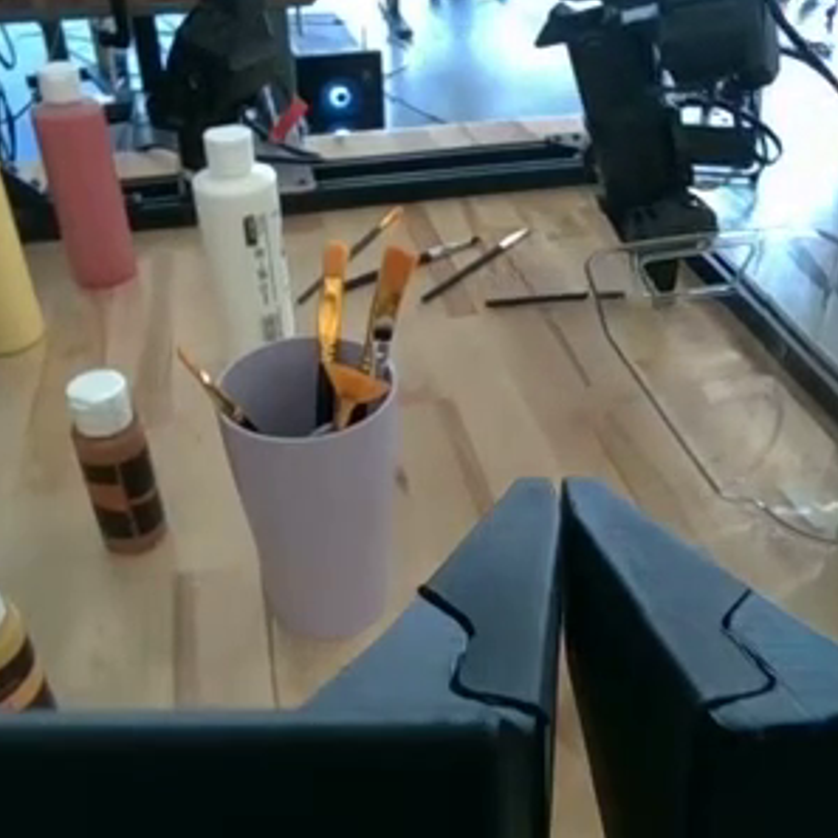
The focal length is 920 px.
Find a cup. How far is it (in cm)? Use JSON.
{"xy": [314, 478], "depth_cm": 37.8}
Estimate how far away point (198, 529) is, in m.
0.496
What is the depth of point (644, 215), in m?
0.606
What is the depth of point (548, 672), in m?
0.066
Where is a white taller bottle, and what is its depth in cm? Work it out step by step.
Pixel: (232, 187)
Endpoints: (205, 246), (280, 234)
Size in pixels = √((280 − 205)² + (246 − 234)²) = 76 px
True size ≈ 4.5 cm
Depth = focal length × true size / size in pixels = 920 × 4.5 / 76 = 54.5 cm
